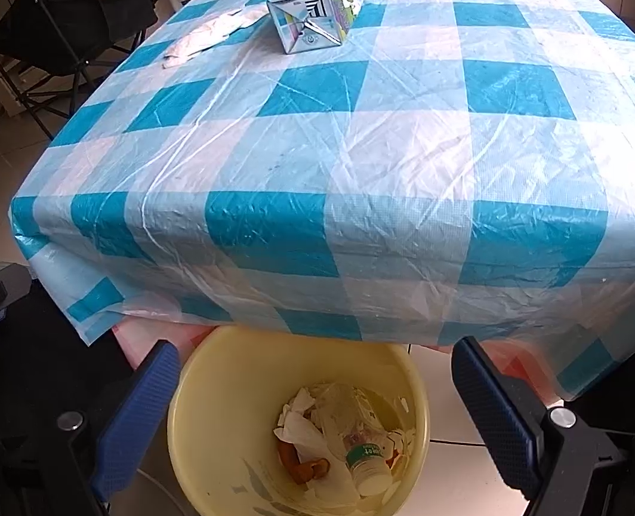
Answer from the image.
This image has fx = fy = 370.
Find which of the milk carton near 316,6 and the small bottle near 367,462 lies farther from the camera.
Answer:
The small bottle is farther.
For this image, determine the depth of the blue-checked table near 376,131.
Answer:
That's 15.3cm.
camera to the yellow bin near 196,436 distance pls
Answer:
I'd estimate 29.3cm.
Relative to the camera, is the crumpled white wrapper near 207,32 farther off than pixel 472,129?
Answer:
Yes.
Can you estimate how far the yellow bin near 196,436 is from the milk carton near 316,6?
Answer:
Around 35.4cm.
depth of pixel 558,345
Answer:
Pixel 558,345 sits about 20.6cm away.
